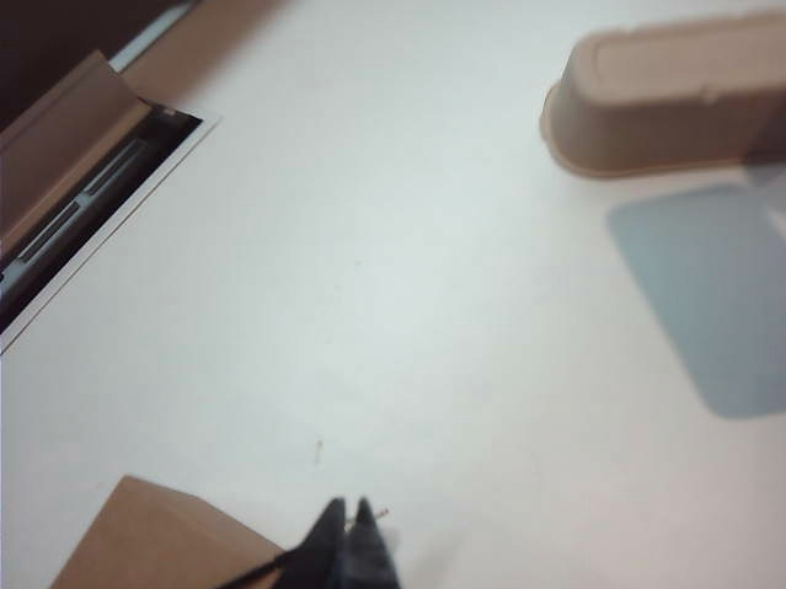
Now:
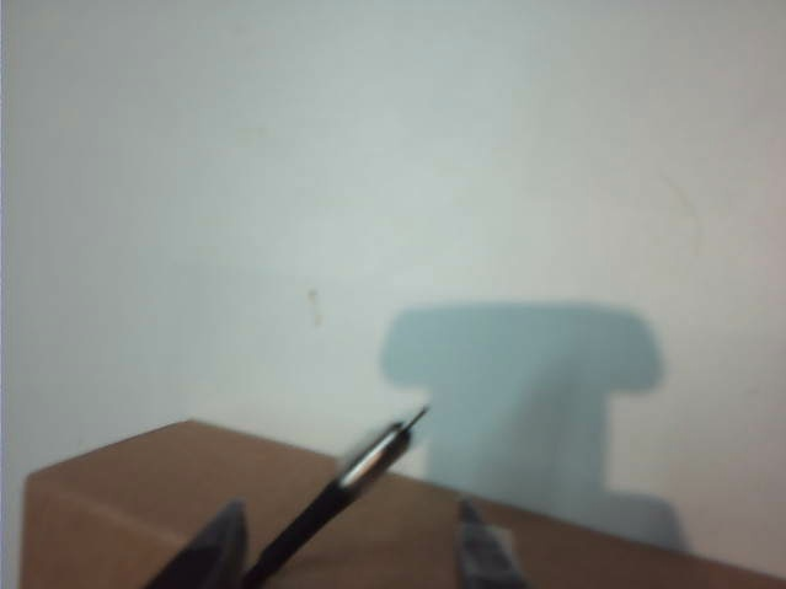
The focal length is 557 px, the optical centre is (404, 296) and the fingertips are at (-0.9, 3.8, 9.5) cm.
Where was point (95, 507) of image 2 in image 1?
[171, 508]
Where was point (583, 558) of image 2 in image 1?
out of view
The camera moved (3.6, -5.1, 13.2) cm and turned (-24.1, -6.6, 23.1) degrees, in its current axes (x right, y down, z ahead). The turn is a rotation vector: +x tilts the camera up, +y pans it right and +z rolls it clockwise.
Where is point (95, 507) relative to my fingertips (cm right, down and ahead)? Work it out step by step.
Same point in image 1: (171, 508)
Lens distortion: small
Corrected for the turn = (171, 508) rotated by (24.1, 6.6, -23.1) degrees = (304, 320)
Parallax in x = 304 - 95 = 209 px
Pixels from centre = 304 - 404 = -100 px
Depth = (focal length * move right - pixels from centre * move ahead) / parallax = (557 * 3.6 - (-100) * 13.2) / 209 = (2005.2 - (-1320)) / 209 = 3325.2 / 209 = 15.9 cm
Right of the camera = (x - centre x) * depth / focal length = (95 - 404) * 15.9 / 557 = -8.8 cm
Down from the camera = (y - centre y) * depth / focal length = (507 - 296) * 15.9 / 557 = 6.0 cm
From the fingertips = (right, down, depth) - fingertips = (-8.8, 6.0, 15.9) - (-0.9, 3.8, 9.5) = (-7.9, 2.2, 6.4) cm
Is that point where the fingertips would close? no
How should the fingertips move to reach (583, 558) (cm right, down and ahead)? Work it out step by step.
Same point in image 1: out of view, so can't triangulate
Depth ~ 14.8 cm
Right of the camera = (x - centre x) * depth / focal length = (583 - 404) * 14.8 / 557 = 4.8 cm
Down from the camera = (y - centre y) * depth / focal length = (558 - 296) * 14.8 / 557 = 7.0 cm
From the fingertips = (right, down, depth) - fingertips = (4.8, 7.0, 14.8) - (-0.9, 3.8, 9.5) = (5.7, 3.2, 5.3) cm
Is that point where the fingertips would close? no
